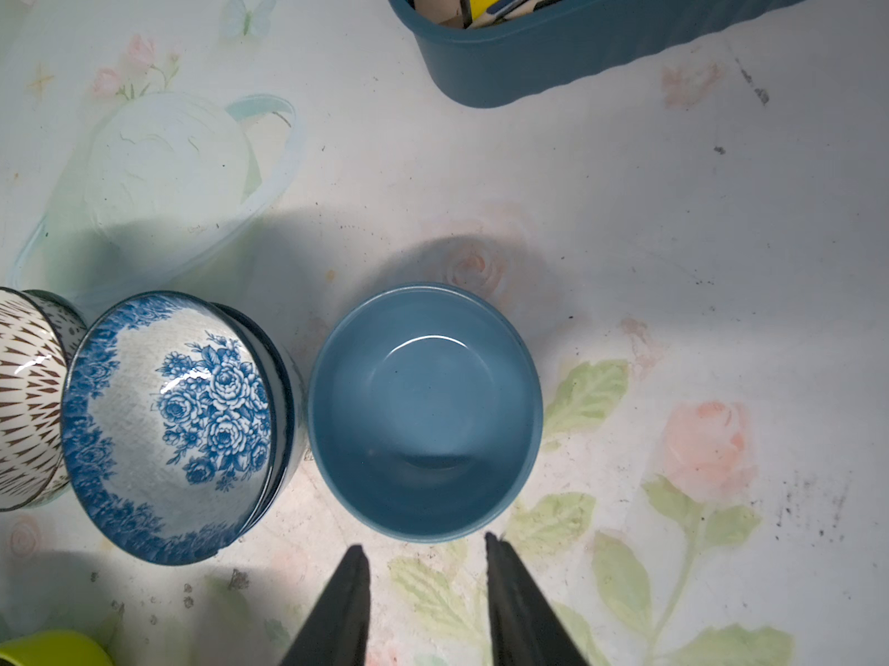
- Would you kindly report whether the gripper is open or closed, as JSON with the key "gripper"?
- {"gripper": "open"}
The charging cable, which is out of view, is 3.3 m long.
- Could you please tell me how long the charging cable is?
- The charging cable is 3.3 m long.
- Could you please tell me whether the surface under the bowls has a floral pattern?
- Yes, the surface is decorated with flowers and leaves.
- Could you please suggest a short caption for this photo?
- Bowls on a floral-patterned surface
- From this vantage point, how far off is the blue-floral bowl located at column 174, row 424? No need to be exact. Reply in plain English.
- In camera coordinates, the blue-floral bowl located at column 174, row 424 has a depth of 8 inches.
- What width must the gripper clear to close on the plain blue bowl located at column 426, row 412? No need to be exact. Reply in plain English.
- The real-world width of the plain blue bowl located at column 426, row 412 is close to 4 inches.
